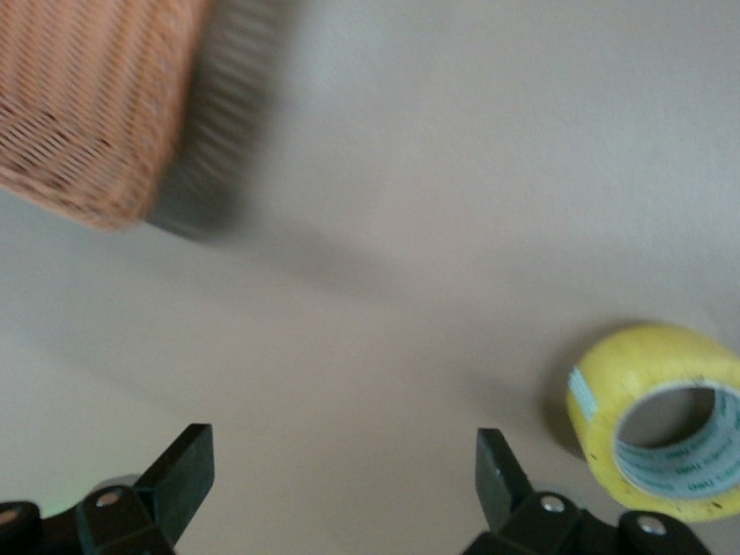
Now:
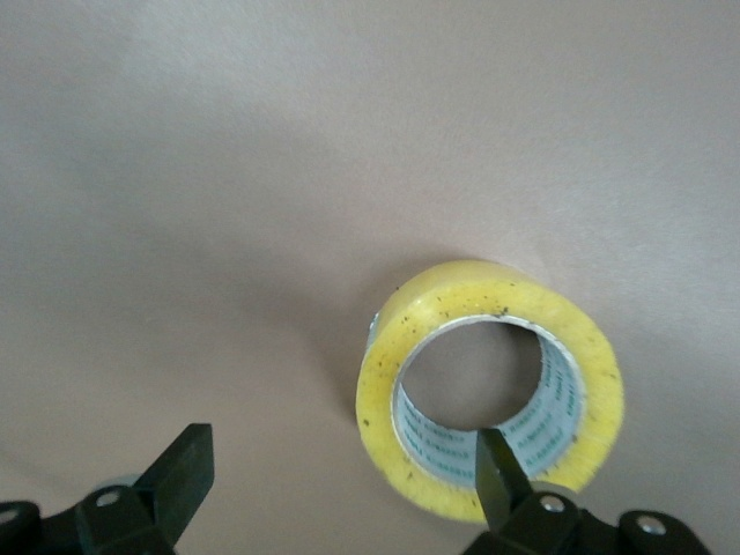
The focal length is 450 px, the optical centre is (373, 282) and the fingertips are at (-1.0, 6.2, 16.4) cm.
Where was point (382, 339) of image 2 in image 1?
[604, 402]
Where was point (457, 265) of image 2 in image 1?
[649, 337]
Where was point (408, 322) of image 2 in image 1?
[625, 389]
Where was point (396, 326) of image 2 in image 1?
[615, 392]
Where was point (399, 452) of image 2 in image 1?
[619, 476]
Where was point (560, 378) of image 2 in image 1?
[738, 412]
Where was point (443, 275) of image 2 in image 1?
[643, 350]
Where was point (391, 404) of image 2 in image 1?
[613, 444]
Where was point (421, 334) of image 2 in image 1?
[636, 397]
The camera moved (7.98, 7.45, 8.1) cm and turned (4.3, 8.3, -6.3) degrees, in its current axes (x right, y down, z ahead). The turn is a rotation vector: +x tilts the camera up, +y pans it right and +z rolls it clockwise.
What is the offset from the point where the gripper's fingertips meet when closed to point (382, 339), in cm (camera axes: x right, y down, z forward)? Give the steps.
In image 1: (604, 402)
Lens distortion: small
With the camera's turn undone = (604, 402) rotated by (-4.3, -8.3, 6.3) degrees = (516, 451)
Parallax in x = 516 − 382 = 134 px
Pixels from centre = 516 − 373 = 143 px
Depth = (focal length × move right − pixels from centre × move ahead) ÷ parallax = (450 × 7.98 − 143 × 8.1) ÷ 134 = (3591 − 1158.3) ÷ 134 = 2432.7 ÷ 134 = 18.2 cm
Right of the camera = (x − centre x) × depth ÷ focal length = (382 − 373) × 18.2 ÷ 450 = 0.4 cm
Down from the camera = (y − centre y) × depth ÷ focal length = (339 − 282) × 18.2 ÷ 450 = 2.3 cm
Offset = (right, down, depth) − fingertips = (0.4, 2.3, 18.2) − (-1.0, 6.2, 16.4) = (1.4, -3.9, 1.8) cm
Between the fingers? no
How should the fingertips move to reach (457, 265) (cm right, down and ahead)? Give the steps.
In image 1: (649, 337)
Lens distortion: small
With the camera's turn undone = (649, 337) rotated by (-4.3, -8.3, 6.3) degrees = (560, 391)
Parallax in y = 391 − 265 = 126 px
Pixels from centre = 391 − 282 = 109 px
Depth = (focal length × move down − pixels from centre × move ahead) ÷ parallax = (450 × 7.45 − 109 × 8.1) ÷ 126 = (3352.5 − 882.9) ÷ 126 = 2469.6 ÷ 126 = 19.6 cm
Right of the camera = (x − centre x) × depth ÷ focal length = (457 − 373) × 19.6 ÷ 450 = 3.7 cm
Down from the camera = (y − centre y) × depth ÷ focal length = (265 − 282) × 19.6 ÷ 450 = -0.7 cm
Offset = (right, down, depth) − fingertips = (3.7, -0.7, 19.6) − (-1.0, 6.2, 16.4) = (4.7, -6.9, 3.2) cm
Between the fingers? no
